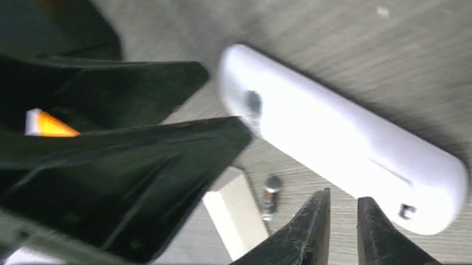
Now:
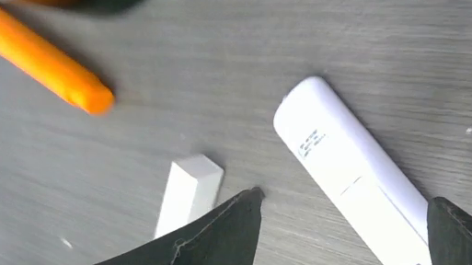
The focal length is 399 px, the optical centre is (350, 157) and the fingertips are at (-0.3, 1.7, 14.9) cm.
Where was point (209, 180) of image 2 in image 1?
[235, 185]
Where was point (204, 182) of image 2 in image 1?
[231, 188]
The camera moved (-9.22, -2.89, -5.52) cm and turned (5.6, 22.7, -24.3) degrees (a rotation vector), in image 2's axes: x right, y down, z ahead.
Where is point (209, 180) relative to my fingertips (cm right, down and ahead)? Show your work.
Match in image 1: (235, 185)
Lens distortion: small
With the camera's turn undone = (235, 185) rotated by (-5.6, -22.7, 24.3) degrees = (22, 134)
Shift in x = 22 - 209 = -187 px
Pixels from centre = 22 - 350 = -328 px
Depth = (focal length × move right - pixels from centre × move ahead) / shift = (399 × (-9.22) - (-328) × (-5.52)) / (-187) = (-3678.78 - 1810.56) / (-187) = -5489.34 / (-187) = 29.4 cm
Right of the camera = (x - centre x) × depth / focal length = (209 - 350) × 29.4 / 399 = -10.4 cm
Down from the camera = (y - centre y) × depth / focal length = (180 - 157) × 29.4 / 399 = 1.7 cm
From the fingertips = (right, down, depth) - fingertips = (-10.4, 1.7, 29.4) - (-0.3, 1.7, 14.9) = (-10.1, 0.0, 14.5) cm
If I closed now, would that point be between the fingertips? no
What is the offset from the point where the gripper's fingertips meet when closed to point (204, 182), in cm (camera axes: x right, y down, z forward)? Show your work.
Match in image 1: (231, 188)
Lens distortion: small
With the camera's turn undone = (231, 188) rotated by (-5.6, -22.7, 24.3) degrees = (14, 135)
Shift in x = 14 - 204 = -190 px
Pixels from centre = 14 - 350 = -336 px
Depth = (focal length × move right - pixels from centre × move ahead) / shift = (399 × (-9.22) - (-336) × (-5.52)) / (-190) = (-3678.78 - 1854.72) / (-190) = -5533.5 / (-190) = 29.1 cm
Right of the camera = (x - centre x) × depth / focal length = (204 - 350) × 29.1 / 399 = -10.6 cm
Down from the camera = (y - centre y) × depth / focal length = (182 - 157) × 29.1 / 399 = 1.8 cm
From the fingertips = (right, down, depth) - fingertips = (-10.6, 1.8, 29.1) - (-0.3, 1.7, 14.9) = (-10.3, 0.1, 14.2) cm
If I closed now, would that point be between the fingertips? no
